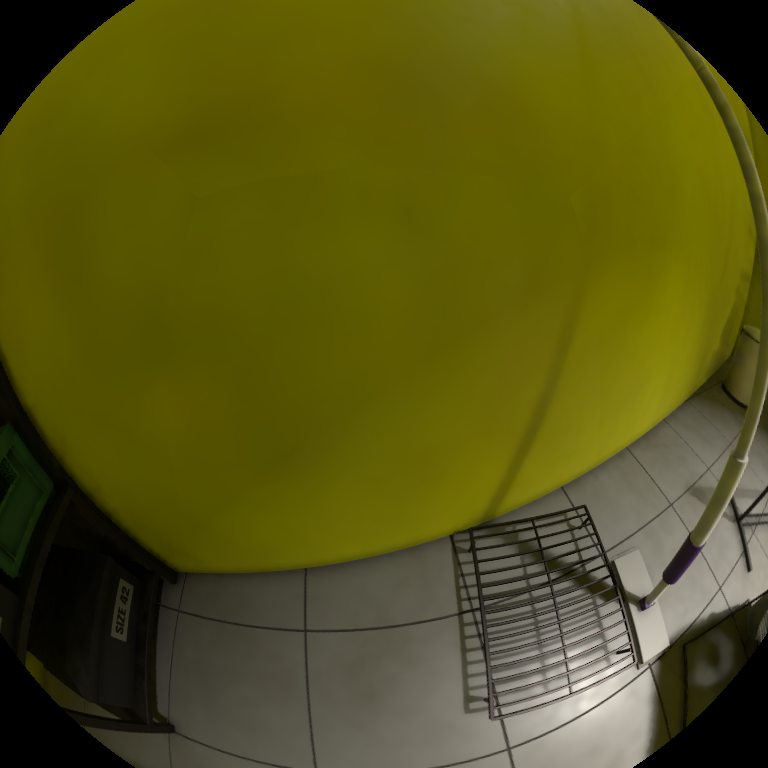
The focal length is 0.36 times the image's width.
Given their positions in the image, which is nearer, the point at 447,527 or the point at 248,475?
the point at 248,475

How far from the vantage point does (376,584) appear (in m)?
0.416

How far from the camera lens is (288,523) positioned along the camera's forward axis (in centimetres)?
35.1

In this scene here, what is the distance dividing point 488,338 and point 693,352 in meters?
0.923

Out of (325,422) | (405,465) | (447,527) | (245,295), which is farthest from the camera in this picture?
(447,527)

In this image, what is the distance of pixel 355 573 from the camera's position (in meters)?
0.438

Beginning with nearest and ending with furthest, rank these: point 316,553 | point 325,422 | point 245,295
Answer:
point 245,295 → point 325,422 → point 316,553

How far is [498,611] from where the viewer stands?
0.305 metres

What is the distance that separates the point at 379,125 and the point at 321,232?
0.098 meters

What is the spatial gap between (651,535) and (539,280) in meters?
0.653

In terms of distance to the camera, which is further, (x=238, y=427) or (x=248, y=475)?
(x=248, y=475)

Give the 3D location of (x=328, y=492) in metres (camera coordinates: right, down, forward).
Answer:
(-0.071, 0.139, 0.329)

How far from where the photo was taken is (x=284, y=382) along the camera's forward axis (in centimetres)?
23.6

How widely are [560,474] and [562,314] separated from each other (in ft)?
1.303

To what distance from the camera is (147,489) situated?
26.2 centimetres

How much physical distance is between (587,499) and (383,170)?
72.2 centimetres

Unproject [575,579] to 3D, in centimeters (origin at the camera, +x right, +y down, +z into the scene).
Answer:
(36.9, 37.7, 34.4)

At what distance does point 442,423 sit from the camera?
0.309 m

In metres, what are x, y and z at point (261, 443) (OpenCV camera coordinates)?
(-0.129, 0.062, 0.265)

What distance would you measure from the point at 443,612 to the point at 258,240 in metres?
0.572

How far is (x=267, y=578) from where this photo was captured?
42.3cm

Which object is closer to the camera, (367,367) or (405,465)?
(367,367)

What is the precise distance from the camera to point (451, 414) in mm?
305
